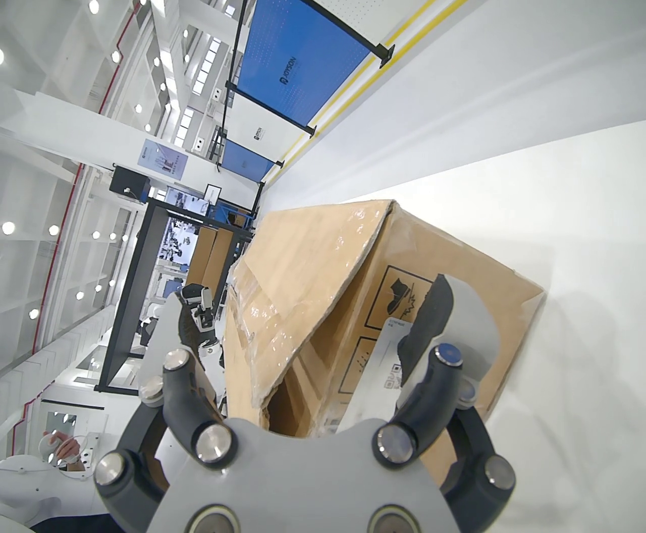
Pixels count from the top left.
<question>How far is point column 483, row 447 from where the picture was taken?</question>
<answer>Roughly 0.2 feet.</answer>
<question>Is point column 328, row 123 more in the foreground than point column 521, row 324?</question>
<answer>No.</answer>
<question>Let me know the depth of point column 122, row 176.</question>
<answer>Roughly 9.6 feet.</answer>
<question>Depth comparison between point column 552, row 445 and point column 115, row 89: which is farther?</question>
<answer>Point column 115, row 89.</answer>
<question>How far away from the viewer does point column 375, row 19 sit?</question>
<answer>Roughly 5.0 feet.</answer>
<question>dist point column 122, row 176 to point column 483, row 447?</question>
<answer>Roughly 12.8 feet.</answer>
